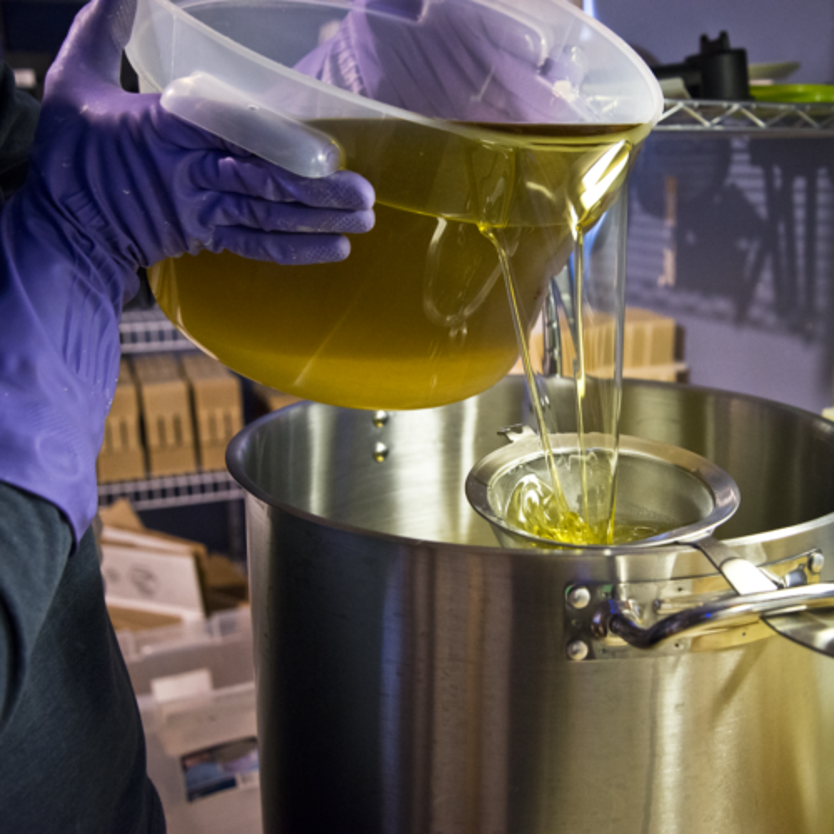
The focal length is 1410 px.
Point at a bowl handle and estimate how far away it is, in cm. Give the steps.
Pixel: (252, 125)
Endpoints: (165, 87), (341, 165)
Size in pixels = √((341 − 165)² + (165 − 87)²) = 193 px
True size ≈ 9.4 cm
Depth = focal length × true size / size in pixels = 1410 × 9.4 / 193 = 68.7 cm
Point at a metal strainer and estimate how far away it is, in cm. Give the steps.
Pixel: (639, 487)
Endpoints: (469, 477), (739, 497)
Size in pixels = √((739 − 469)² + (497 − 477)²) = 271 px
True size ≈ 17.7 cm
Depth = focal length × true size / size in pixels = 1410 × 17.7 / 271 = 92.1 cm
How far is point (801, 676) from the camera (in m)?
0.761
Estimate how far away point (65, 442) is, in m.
0.704
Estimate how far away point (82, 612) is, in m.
0.855
